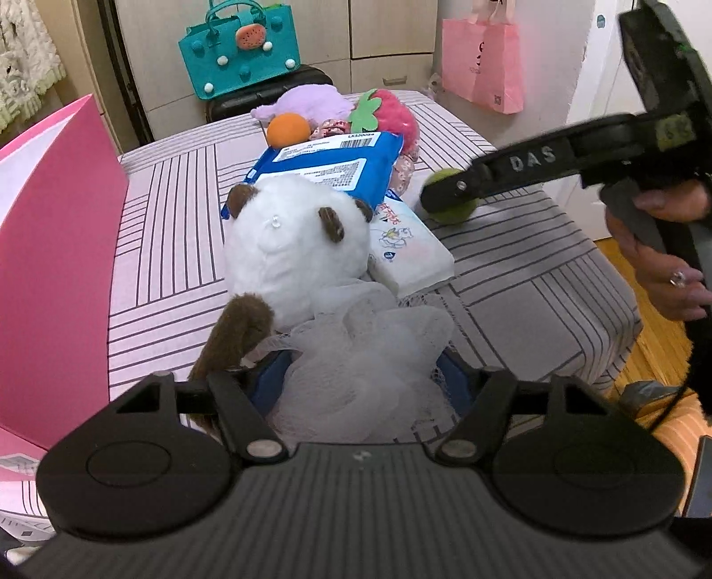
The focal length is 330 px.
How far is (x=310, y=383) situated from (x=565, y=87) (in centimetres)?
86.7

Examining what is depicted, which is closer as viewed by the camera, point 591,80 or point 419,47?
point 591,80

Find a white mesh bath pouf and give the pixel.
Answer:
[370,352]

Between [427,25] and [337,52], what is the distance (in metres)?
0.363

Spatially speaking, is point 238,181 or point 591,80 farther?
point 591,80

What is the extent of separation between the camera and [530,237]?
22.6cm

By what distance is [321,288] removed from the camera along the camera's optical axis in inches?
5.55

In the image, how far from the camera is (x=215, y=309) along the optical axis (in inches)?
7.31

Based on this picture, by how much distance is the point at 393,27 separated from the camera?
0.912 m

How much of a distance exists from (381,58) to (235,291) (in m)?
1.160

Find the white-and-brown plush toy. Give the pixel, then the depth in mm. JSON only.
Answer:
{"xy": [294, 250], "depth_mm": 133}

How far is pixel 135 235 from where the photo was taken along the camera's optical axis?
8.97 inches

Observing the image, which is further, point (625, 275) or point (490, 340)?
point (625, 275)

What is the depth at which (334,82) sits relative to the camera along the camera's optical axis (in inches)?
39.64

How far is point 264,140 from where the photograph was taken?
313 mm

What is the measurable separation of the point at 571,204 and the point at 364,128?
96.0 cm

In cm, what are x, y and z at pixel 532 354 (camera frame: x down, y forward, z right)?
(4.5, 16.6, 9.8)

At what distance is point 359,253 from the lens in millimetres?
154

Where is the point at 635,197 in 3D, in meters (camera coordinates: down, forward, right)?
(-0.037, 0.115, 0.132)
